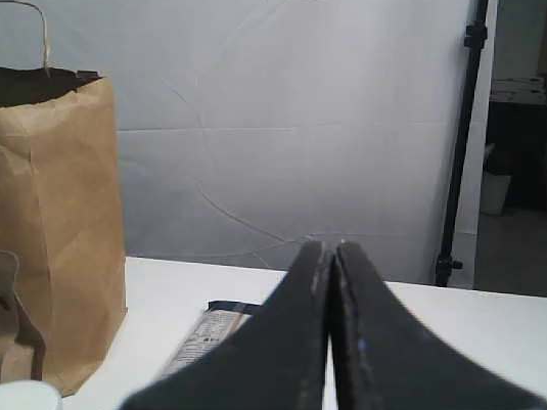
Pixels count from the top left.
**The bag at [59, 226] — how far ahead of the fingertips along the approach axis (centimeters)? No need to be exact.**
27 cm

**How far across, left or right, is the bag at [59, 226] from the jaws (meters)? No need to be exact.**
0.21 m to the left

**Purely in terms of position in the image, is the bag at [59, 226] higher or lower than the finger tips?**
higher

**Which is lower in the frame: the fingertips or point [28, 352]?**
point [28, 352]

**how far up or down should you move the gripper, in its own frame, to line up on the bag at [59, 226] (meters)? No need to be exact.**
0.12 m down

